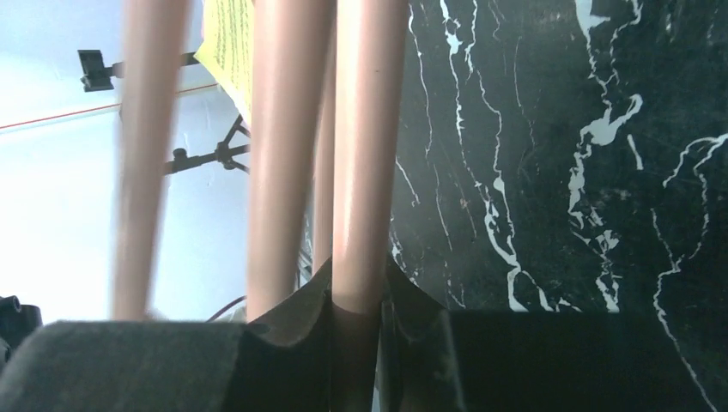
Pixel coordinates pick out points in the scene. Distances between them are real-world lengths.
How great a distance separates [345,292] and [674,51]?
0.351 ft

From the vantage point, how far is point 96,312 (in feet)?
2.606

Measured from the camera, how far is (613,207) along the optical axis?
0.127 meters

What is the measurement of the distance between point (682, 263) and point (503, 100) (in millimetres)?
85

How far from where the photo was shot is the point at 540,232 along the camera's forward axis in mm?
160

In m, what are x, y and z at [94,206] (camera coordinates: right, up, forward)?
(-0.558, 0.007, 0.762)

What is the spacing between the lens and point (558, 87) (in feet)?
0.431

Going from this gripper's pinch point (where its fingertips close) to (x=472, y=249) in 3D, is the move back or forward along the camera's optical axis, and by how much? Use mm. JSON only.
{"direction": "forward", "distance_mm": 61}

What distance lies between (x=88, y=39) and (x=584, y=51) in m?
0.891

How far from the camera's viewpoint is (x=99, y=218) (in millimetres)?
769

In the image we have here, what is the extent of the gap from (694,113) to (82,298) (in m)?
0.991

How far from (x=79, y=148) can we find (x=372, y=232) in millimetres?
877

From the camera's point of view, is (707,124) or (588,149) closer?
(707,124)

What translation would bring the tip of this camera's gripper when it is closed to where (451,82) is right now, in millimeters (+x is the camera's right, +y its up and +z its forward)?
(44, 81, 33)

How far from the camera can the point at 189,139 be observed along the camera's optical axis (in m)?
0.813

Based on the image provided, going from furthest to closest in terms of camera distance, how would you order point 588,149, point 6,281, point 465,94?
point 6,281, point 465,94, point 588,149

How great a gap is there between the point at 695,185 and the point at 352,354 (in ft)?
0.345

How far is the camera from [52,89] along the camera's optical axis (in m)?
0.704

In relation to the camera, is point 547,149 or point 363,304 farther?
point 547,149

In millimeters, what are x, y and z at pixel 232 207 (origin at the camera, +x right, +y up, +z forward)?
(-312, 6, 875)

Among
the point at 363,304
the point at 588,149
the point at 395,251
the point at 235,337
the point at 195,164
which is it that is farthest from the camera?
the point at 195,164

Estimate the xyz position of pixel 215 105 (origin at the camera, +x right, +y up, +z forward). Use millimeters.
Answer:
(-330, 233, 823)

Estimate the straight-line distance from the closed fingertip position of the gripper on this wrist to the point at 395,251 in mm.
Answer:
164

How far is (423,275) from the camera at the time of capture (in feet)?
0.911

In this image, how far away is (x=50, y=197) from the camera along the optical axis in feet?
2.394

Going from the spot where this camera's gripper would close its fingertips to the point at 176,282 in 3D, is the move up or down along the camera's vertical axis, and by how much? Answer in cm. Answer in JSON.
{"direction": "down", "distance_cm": 14.9}

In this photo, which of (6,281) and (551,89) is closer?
(551,89)
